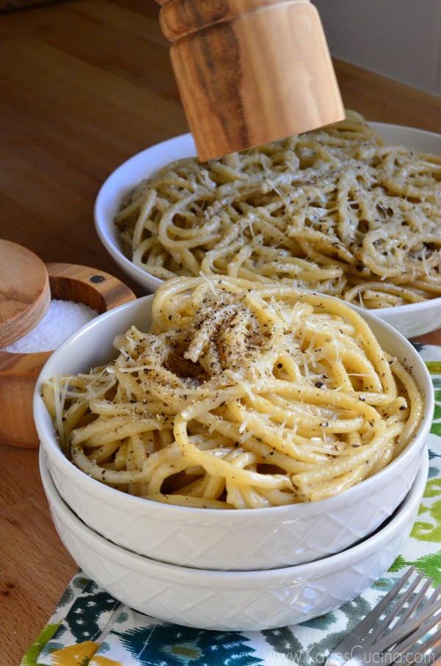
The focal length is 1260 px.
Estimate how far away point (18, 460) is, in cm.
64.8
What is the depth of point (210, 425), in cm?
52.0
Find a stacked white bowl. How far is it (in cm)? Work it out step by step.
Pixel: (231, 540)
Opposite edges: (45, 490), (401, 546)
Apparent size = sqrt((401 - 45)**2 + (546 - 490)**2) = 360 px
True size ~ 14.4 cm
Distance from the camera = focal length * true size / apparent size = 1260 * 14.4 / 360 = 50.4 cm
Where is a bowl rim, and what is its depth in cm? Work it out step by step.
Pixel: (239, 514)
Opposite edges: (36, 423), (424, 438)
Apparent size = sqrt((424 - 36)**2 + (438 - 423)**2) = 388 px
True size ~ 15.9 cm
Distance from the camera = focal length * true size / apparent size = 1260 * 15.9 / 388 = 51.6 cm
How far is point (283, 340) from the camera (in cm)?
54.6
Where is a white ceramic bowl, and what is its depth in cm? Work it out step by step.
Pixel: (222, 525)
Opposite edges: (42, 445), (392, 510)
Apparent size = sqrt((392 - 42)**2 + (510 - 445)**2) = 356 px
True size ~ 14.0 cm
Distance from the camera = focal length * true size / apparent size = 1260 * 14.0 / 356 = 49.6 cm
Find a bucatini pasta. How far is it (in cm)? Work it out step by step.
Pixel: (237, 399)
Opposite edges: (52, 411), (417, 387)
Apparent size = sqrt((417 - 52)**2 + (411 - 387)**2) = 366 px
True size ~ 15.6 cm
Distance from the camera = focal length * true size / apparent size = 1260 * 15.6 / 366 = 53.7 cm
